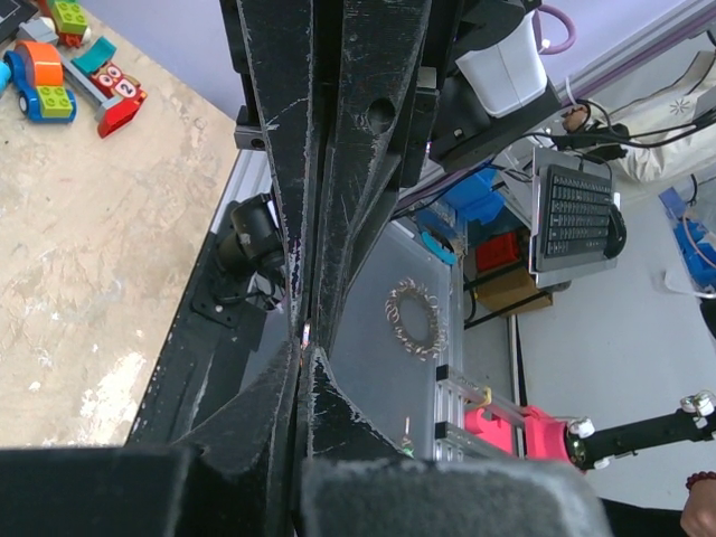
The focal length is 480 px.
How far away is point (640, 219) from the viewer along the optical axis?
2872mm

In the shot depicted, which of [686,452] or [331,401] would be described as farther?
[686,452]

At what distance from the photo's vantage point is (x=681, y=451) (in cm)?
205.7

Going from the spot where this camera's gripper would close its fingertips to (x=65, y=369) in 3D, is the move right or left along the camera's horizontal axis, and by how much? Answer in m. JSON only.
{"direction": "left", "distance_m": 0.295}

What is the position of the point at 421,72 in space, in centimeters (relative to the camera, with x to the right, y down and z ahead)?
(2.1, -6.7, 16.6)

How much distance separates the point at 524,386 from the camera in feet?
9.150

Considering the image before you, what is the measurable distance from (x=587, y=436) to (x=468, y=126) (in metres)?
0.796

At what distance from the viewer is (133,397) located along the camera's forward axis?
1.733 feet

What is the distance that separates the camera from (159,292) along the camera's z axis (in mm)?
601

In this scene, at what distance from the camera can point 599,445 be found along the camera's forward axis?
976 millimetres

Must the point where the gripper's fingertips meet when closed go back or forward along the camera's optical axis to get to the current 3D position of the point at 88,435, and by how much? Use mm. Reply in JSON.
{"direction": "forward", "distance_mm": 335}

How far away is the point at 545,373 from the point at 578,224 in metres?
2.183

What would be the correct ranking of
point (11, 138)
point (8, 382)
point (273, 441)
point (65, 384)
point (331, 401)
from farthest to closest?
point (11, 138), point (65, 384), point (8, 382), point (331, 401), point (273, 441)

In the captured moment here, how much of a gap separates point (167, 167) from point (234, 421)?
675 millimetres

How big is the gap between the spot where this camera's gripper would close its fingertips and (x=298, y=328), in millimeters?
9

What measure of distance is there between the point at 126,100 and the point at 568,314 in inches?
107.10

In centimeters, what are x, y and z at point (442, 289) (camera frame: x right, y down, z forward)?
(18.4, 4.6, 107.4)

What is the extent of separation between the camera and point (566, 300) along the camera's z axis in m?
2.887

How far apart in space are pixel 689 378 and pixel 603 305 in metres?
0.560

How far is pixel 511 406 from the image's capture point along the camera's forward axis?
105.7 cm

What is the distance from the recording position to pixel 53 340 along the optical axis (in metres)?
0.491

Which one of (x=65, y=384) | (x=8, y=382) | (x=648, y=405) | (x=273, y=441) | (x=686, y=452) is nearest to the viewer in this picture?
(x=273, y=441)

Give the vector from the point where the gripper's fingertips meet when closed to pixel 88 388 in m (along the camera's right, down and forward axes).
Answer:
(-0.274, 0.105, 0.351)

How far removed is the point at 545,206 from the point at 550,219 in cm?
2.8

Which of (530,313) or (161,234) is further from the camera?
(530,313)

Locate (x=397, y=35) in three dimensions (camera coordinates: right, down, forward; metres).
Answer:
(0.010, -0.061, 0.127)
